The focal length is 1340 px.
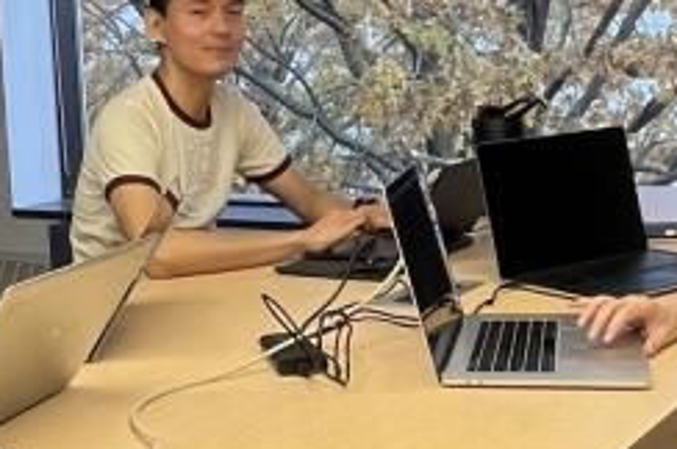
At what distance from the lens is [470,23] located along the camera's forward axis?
13.4 ft

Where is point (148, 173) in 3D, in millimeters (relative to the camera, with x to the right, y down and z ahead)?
(-387, -104, 2708)

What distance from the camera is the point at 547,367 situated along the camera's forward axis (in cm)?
170

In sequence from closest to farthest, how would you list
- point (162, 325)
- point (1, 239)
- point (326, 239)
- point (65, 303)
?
point (65, 303), point (162, 325), point (326, 239), point (1, 239)

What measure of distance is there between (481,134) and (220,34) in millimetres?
596

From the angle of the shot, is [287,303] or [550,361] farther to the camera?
[287,303]

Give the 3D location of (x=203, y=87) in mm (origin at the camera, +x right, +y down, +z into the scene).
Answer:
(-294, -299, 2912)

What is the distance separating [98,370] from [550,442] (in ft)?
2.19

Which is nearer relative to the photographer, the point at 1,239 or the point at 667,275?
the point at 667,275

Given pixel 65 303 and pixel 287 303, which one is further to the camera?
pixel 287 303

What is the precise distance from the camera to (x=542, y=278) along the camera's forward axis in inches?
90.3

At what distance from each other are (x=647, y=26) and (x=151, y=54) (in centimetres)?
185

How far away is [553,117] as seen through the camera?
399 centimetres

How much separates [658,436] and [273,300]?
32.1 inches

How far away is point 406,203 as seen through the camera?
1.84 m

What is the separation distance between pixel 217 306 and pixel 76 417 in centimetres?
62

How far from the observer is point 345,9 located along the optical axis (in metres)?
4.32

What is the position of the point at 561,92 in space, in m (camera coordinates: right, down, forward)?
(0.65, -0.39, 3.98)

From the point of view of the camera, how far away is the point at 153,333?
2.00 meters

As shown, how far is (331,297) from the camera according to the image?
2165 mm

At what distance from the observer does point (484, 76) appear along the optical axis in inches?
162

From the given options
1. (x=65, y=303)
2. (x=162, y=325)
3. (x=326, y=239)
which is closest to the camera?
(x=65, y=303)

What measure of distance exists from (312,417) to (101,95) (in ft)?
11.9
